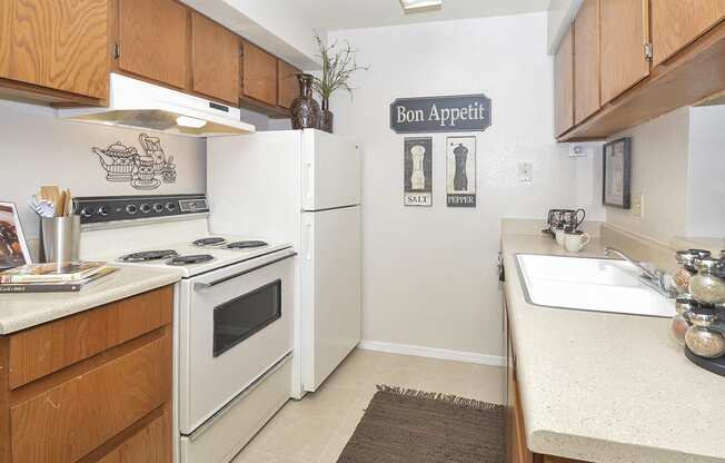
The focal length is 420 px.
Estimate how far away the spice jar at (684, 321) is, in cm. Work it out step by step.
Endpoints: (688, 297), (676, 340)
Actual size ≈ 8.9 cm
Size in the image = √((688 - 676)² + (340 - 297)²) = 45 px
Distance from the camera = focal length · actual size / size in the image = 420 · 8.9 / 45 = 83.1 cm
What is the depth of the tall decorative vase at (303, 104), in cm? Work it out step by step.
Endpoints: (303, 72), (303, 129)
Actual size ≈ 35.3 cm
Size in the image = 129 - 72 = 57 px
Distance from the camera = focal length · actual size / size in the image = 420 · 35.3 / 57 = 260.1 cm
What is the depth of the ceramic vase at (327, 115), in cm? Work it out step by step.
Endpoints: (327, 97), (326, 131)
Actual size ≈ 23.2 cm
Size in the image = √((327 - 326)² + (131 - 97)²) = 34 px
Distance from the camera = focal length · actual size / size in the image = 420 · 23.2 / 34 = 286.6 cm
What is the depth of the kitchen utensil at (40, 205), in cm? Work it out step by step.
Endpoints: (28, 201), (56, 212)
Actual size ≈ 11.4 cm
Size in the image = √((56 - 28)² + (212 - 201)²) = 30 px
Distance from the camera = focal length · actual size / size in the image = 420 · 11.4 / 30 = 159.6 cm
